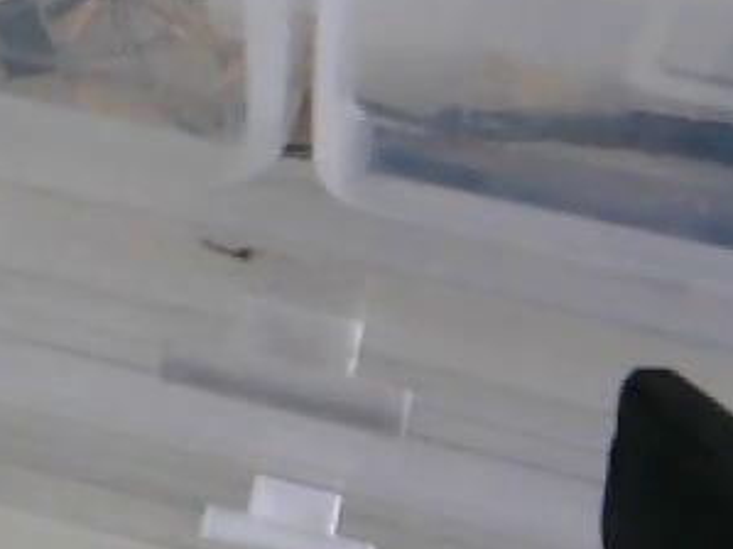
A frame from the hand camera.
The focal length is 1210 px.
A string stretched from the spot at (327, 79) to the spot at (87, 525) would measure 16.2 cm.
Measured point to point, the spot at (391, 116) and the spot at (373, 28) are 1.2 cm apart.
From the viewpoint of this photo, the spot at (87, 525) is 24.3 cm away.
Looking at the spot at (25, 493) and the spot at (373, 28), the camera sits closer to the spot at (373, 28).
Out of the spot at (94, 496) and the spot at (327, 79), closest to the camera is the spot at (327, 79).
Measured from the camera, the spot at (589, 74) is 10.5 cm away.
